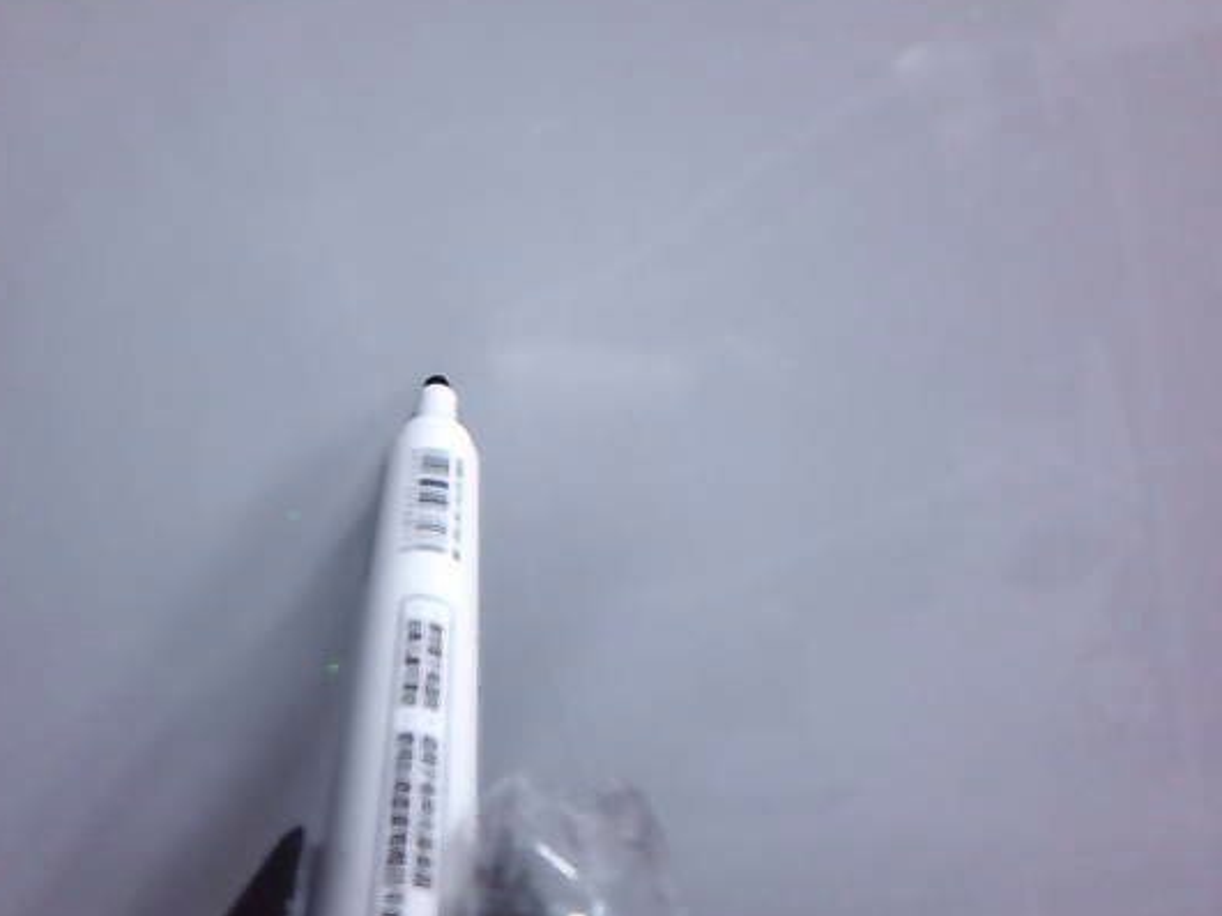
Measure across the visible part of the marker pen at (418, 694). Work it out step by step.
Real span ≈ 1.4 cm
Edges: (356, 684), (476, 704)
Span in pixels = √((476 - 356)² + (704 - 684)²) = 122 px
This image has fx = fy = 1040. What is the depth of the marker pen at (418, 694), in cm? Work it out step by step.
Depth = focal length · real span / span in pixels = 1040 · 1.4 / 122 = 11.9 cm
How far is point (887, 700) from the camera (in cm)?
17.3
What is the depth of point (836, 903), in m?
0.177
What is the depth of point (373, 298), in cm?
16.9
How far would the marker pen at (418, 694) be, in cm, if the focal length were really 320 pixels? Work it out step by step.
Depth = focal length · real span / span in pixels = 320 · 1.4 / 122 = 3.7 cm
